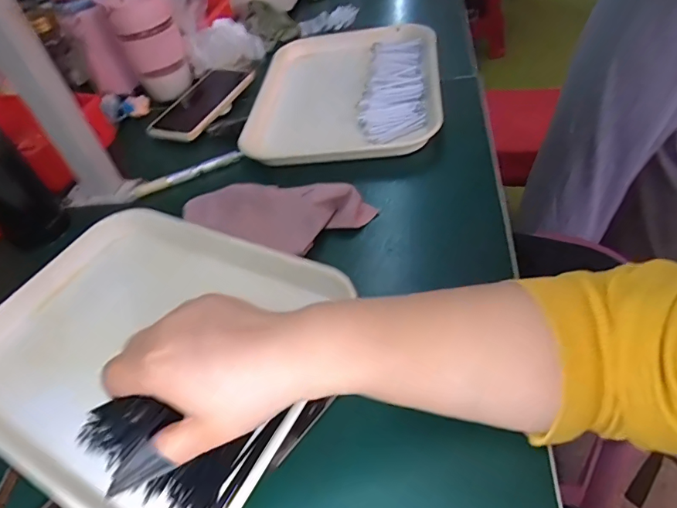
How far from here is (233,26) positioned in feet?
2.394

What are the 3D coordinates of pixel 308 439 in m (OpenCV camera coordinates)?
(-0.019, 0.120, 0.298)

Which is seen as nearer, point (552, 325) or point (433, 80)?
point (552, 325)

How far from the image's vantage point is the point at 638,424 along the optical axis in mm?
245

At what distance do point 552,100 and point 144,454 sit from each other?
1.229 metres

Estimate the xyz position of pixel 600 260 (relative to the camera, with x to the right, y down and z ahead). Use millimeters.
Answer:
(357, 10, 638)

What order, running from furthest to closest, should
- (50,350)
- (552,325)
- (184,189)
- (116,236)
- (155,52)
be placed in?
(155,52) → (184,189) → (116,236) → (50,350) → (552,325)

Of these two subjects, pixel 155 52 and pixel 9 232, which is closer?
pixel 9 232

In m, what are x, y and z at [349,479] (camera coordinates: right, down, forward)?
(0.007, 0.136, 0.278)

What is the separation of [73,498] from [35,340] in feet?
0.544

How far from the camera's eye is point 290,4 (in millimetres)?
885

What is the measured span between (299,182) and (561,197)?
0.637 m

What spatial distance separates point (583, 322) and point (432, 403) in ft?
0.304

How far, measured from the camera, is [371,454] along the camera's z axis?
283mm

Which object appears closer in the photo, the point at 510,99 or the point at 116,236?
the point at 116,236

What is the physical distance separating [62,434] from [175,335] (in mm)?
174

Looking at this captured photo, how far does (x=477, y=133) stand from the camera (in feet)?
1.645

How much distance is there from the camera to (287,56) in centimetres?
66.6

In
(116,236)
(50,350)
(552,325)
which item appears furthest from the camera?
(116,236)

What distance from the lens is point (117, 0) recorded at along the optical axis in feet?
2.033

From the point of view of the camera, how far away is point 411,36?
2.189 feet

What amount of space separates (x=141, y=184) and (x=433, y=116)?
342 mm

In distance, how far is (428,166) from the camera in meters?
0.502
